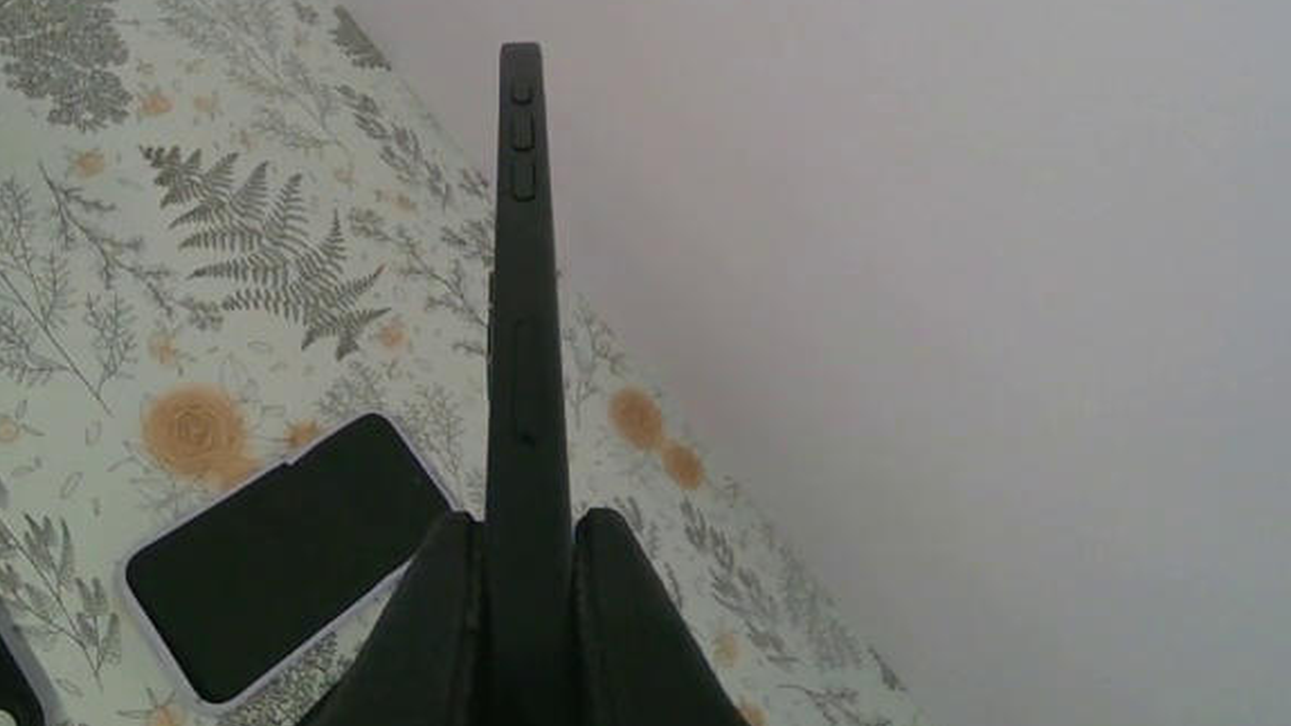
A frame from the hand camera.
> Test: the phone at (248, 581) width greater than 20 centimeters?
A) Yes
B) No
B
> In the real world, how long is the phone at (248, 581)?
A) 14.4 centimeters
B) 31.0 centimeters
A
> Can you tell how far the phone at (248, 581) is from the camera?
A) 82.9 centimeters
B) 40.4 centimeters
B
